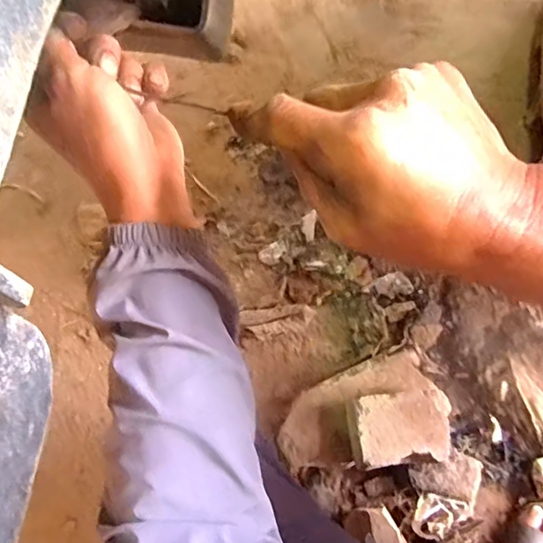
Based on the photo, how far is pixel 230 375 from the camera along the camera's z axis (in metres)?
0.314

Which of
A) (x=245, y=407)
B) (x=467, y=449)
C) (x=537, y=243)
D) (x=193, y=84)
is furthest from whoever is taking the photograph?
(x=193, y=84)

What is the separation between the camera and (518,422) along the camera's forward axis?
0.804m

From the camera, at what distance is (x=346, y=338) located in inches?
33.28

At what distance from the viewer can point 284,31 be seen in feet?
3.593

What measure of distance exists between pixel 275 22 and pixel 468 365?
2.480 ft

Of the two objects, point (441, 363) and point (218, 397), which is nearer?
point (218, 397)

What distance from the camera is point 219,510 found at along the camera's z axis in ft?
0.951

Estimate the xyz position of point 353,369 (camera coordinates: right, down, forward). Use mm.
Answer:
(122, 148, 773)

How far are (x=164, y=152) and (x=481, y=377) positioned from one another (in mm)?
683

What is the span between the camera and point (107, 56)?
32.1cm

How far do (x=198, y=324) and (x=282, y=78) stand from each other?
86.1cm

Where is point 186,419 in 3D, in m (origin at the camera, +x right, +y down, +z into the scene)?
(-0.049, 0.085, 0.288)

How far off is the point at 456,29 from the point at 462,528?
0.945 m

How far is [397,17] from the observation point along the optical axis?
1.138 meters

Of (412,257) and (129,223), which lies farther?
(129,223)

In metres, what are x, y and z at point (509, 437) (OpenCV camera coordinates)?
(0.365, 0.257, 0.801)

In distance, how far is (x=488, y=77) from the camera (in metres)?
1.119

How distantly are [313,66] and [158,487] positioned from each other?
3.160 feet

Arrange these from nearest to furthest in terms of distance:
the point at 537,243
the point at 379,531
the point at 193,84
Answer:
the point at 537,243 < the point at 379,531 < the point at 193,84

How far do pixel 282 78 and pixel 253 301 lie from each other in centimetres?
47.7

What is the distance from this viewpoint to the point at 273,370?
0.814 m

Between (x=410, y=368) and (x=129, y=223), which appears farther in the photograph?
(x=410, y=368)
